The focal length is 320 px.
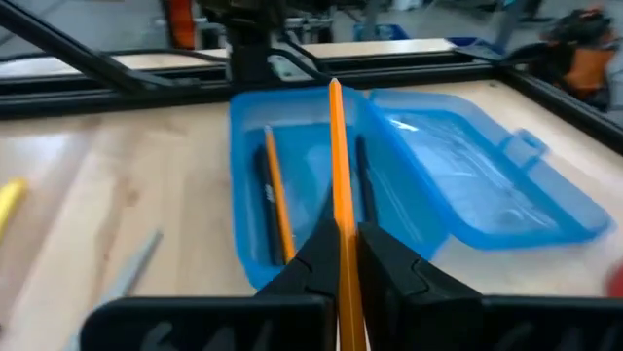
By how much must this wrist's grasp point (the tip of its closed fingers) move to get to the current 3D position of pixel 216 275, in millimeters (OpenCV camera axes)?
(-76, 47, 100)

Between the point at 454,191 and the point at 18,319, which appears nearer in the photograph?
the point at 18,319

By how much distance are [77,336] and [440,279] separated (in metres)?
0.208

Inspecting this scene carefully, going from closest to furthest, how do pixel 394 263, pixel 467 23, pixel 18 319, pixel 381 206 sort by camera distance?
1. pixel 394 263
2. pixel 18 319
3. pixel 381 206
4. pixel 467 23

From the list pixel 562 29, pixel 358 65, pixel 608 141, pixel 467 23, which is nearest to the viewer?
pixel 608 141

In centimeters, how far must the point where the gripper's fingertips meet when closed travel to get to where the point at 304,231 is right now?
13.0

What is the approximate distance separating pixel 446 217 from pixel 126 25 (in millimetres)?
3228

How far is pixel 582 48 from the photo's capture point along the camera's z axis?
190.3 cm

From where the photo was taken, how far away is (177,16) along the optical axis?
6.556ft

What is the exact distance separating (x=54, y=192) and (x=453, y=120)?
0.401 metres

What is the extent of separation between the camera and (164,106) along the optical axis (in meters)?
0.367

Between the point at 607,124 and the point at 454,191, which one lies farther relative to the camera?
the point at 607,124

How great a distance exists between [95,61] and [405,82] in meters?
0.369

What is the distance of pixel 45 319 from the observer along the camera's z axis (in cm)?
18.3

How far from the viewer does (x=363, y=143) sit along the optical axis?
1.037 ft

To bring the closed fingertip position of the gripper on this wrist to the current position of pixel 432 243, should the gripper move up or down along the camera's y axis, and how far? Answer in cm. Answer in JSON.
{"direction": "down", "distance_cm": 3.0}

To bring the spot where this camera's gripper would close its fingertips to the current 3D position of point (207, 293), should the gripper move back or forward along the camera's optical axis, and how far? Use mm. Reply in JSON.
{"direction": "forward", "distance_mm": 89}

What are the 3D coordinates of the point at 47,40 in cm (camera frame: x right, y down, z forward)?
(-25.7, -13.1, 29.8)

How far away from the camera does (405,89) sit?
0.428 metres

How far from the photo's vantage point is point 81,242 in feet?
0.733

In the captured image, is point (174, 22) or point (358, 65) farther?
point (174, 22)

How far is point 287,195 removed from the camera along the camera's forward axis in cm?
26.4

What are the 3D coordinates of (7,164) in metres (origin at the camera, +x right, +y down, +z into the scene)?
(-0.279, -0.011, 0.282)

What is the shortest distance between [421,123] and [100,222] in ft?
1.062

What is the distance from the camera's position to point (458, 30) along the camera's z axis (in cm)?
307.6

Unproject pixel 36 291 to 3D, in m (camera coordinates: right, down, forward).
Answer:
(-0.175, 0.072, 0.195)

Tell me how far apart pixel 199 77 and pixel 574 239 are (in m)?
0.418
